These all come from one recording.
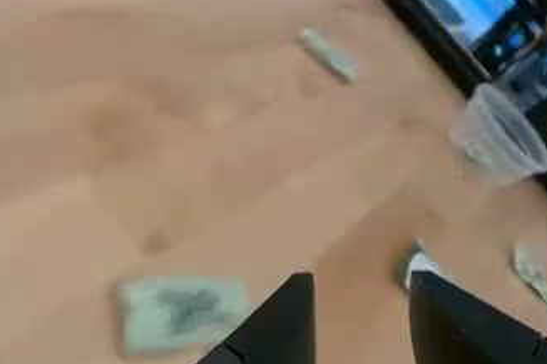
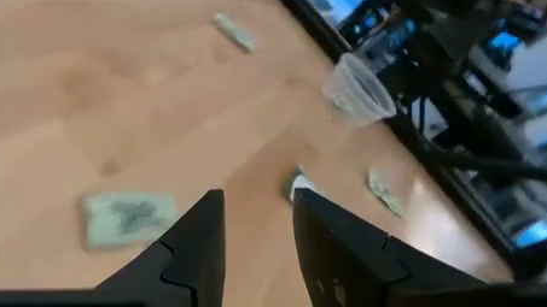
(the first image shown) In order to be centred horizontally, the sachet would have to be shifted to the right.
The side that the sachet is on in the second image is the left.
